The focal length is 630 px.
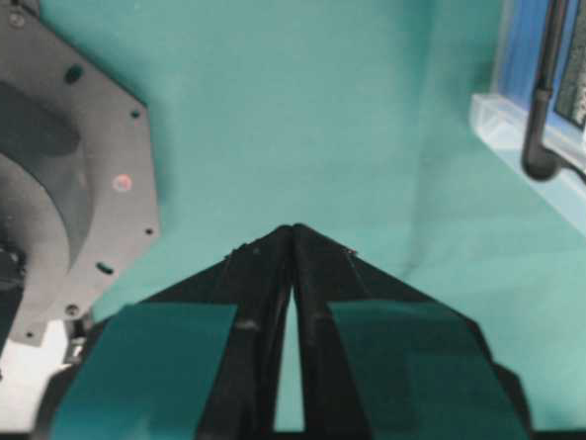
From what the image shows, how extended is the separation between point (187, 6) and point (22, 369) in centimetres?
31.0

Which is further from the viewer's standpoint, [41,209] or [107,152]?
[107,152]

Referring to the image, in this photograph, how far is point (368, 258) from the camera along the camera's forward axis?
1.513 feet

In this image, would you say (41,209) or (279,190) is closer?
(41,209)

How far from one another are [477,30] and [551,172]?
11.9 cm

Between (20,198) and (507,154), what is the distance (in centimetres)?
28.5

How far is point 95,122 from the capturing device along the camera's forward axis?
14.85 inches

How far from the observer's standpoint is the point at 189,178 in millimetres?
413

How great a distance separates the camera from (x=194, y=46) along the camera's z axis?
1.229 ft

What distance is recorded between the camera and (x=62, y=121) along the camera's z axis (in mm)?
374

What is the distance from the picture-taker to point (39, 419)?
3.53 inches

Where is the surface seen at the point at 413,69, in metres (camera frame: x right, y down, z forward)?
(0.077, -0.096, 0.404)

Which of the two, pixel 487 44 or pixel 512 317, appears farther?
pixel 487 44

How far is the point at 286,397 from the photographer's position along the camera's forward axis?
518 mm

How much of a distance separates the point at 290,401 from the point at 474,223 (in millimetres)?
208

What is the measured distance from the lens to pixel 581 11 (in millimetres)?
308

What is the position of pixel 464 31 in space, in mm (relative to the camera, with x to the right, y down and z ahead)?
(109, -119, 398)

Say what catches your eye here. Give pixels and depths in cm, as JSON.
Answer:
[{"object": "grey octagonal base plate", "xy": [125, 151], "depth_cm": 38.7}]
